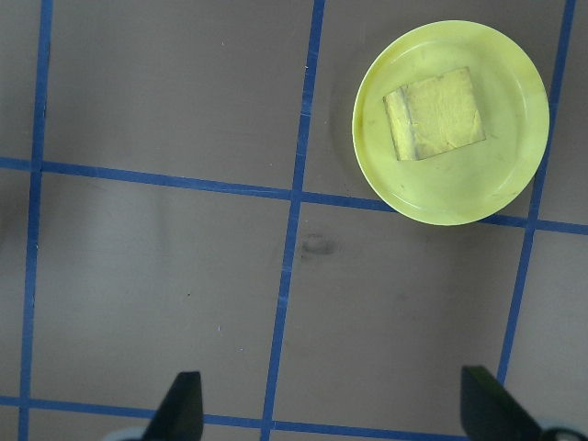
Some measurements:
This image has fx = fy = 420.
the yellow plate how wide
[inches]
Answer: 7.3 inches
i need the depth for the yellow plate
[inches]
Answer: 16.2 inches
